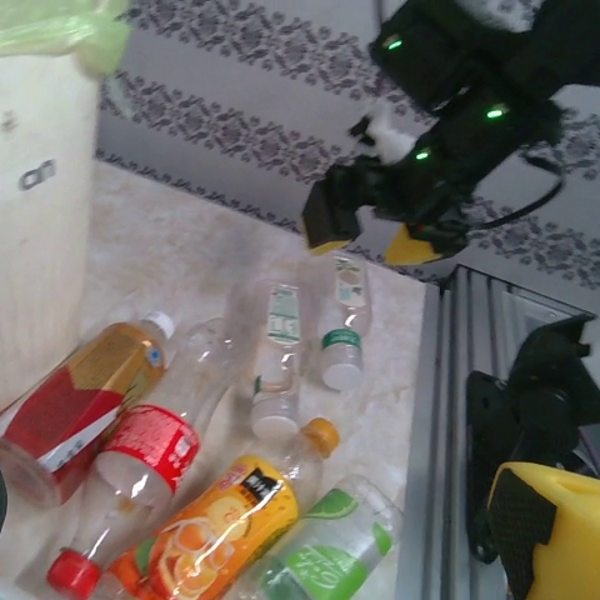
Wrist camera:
[INFO] L/R of the orange-label bottle at <203, 549> w.r.t. gripper: left
[INFO] the orange-label bottle at <203, 549> up/down from approach axis (gripper frame): down by 0.194 m
[INFO] the red label at <153, 434> lateral side: left
